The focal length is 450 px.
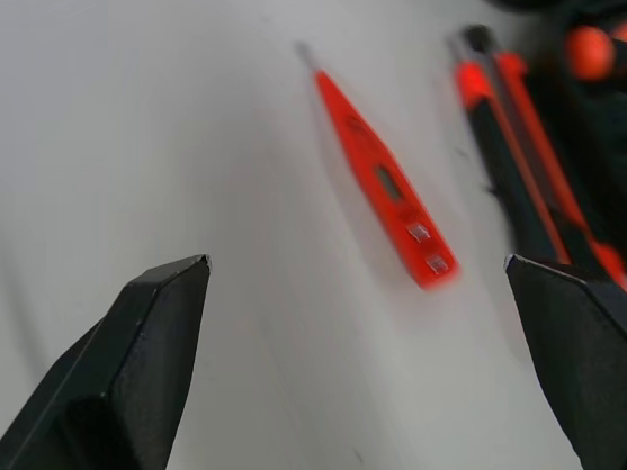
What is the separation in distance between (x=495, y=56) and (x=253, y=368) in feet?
0.582

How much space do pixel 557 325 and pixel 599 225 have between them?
0.129m

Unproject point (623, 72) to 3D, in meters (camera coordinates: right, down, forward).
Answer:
(0.134, -0.071, 0.191)

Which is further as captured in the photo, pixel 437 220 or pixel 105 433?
pixel 437 220

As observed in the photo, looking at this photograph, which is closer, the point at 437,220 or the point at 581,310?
the point at 581,310

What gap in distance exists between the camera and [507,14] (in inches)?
8.40

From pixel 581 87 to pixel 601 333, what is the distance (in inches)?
6.34

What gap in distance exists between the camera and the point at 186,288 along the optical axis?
0.291 feet

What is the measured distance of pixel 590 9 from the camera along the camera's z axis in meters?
0.194

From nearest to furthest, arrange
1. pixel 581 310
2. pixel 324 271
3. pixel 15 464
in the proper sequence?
1. pixel 15 464
2. pixel 581 310
3. pixel 324 271

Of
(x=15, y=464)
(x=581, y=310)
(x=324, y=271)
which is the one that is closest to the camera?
(x=15, y=464)

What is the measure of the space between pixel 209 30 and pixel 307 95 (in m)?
0.055

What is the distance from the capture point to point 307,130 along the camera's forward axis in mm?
201

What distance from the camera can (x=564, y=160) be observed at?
0.192 meters

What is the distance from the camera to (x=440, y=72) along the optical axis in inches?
8.18

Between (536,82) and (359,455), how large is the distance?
18.0 cm

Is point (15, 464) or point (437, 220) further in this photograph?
point (437, 220)

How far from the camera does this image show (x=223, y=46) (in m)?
0.208

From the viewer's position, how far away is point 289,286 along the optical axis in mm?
185

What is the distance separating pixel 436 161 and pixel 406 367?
90 mm

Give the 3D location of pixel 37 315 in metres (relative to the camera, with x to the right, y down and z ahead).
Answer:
(-0.110, 0.032, 0.179)

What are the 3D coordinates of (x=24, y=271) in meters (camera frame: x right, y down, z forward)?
(-0.117, 0.015, 0.183)

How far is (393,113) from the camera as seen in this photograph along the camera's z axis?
203 millimetres
